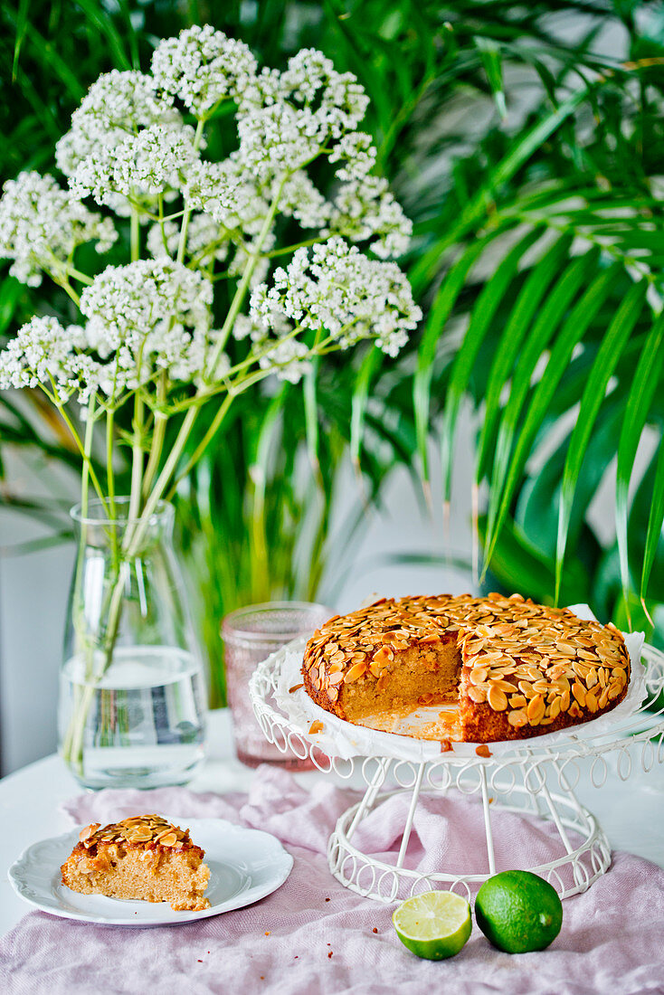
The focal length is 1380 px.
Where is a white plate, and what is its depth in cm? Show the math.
Pixel: (224, 891)
Opposite edges: (15, 891), (291, 863)
Size in the image = sqrt((291 - 15)**2 + (891 - 863)**2) = 277 px
Physical size ~ 18.7 cm
Distance = focal length * physical size / size in the image = 1380 * 18.7 / 277 = 93.2 cm
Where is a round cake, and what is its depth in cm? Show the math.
Pixel: (467, 666)
Opposite edges: (306, 663), (628, 668)
Size in the image = sqrt((628 - 306)**2 + (668 - 663)**2) = 322 px
Physical size ~ 21.6 cm
Distance = focal length * physical size / size in the image = 1380 * 21.6 / 322 = 92.6 cm
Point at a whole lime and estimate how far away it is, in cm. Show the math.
Pixel: (518, 912)
Opposite edges: (477, 894), (560, 931)
Size in the image = sqrt((560 - 477)**2 + (931 - 894)**2) = 91 px
Physical size ~ 5.4 cm
Distance = focal length * physical size / size in the image = 1380 * 5.4 / 91 = 81.9 cm
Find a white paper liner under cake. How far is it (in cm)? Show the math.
Pixel: (429, 748)
Opposite edges: (289, 722), (641, 700)
Size in the image = sqrt((641 - 289)**2 + (722 - 700)**2) = 353 px
Physical size ~ 22.5 cm
Distance = focal length * physical size / size in the image = 1380 * 22.5 / 353 = 88.0 cm
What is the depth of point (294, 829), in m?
0.996
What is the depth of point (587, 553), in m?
1.447
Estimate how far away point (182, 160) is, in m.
0.907
